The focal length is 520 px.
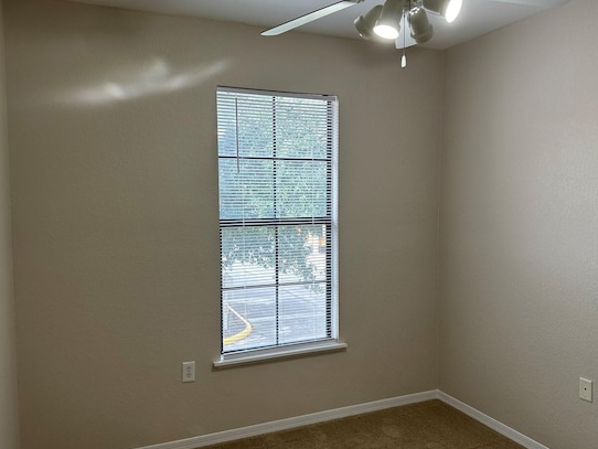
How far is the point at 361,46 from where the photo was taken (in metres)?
3.20

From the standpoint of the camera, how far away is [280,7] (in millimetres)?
2602

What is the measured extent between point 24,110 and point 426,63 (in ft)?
7.83

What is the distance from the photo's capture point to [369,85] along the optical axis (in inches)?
127

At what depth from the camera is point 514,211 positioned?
2.95 meters

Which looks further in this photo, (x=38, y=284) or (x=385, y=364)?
(x=385, y=364)

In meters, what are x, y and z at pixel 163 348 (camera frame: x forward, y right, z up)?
(2.80, -0.73, -0.67)

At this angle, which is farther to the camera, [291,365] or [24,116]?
[291,365]

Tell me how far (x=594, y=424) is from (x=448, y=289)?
45.8 inches

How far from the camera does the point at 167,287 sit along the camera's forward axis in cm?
279

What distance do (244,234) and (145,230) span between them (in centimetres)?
56

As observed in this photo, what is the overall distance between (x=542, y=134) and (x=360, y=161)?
3.36 feet

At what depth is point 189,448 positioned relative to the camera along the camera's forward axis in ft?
9.36

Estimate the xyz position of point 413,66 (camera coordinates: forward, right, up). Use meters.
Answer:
(3.36, 0.74, 1.02)

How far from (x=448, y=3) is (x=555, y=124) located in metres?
1.41

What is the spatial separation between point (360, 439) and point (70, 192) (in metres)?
2.08

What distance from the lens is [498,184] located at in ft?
10.0

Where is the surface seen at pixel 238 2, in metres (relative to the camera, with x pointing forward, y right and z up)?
(2.55, -0.29, 1.08)

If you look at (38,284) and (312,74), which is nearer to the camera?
(38,284)

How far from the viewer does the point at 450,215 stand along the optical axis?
341 cm

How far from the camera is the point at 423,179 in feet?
11.3
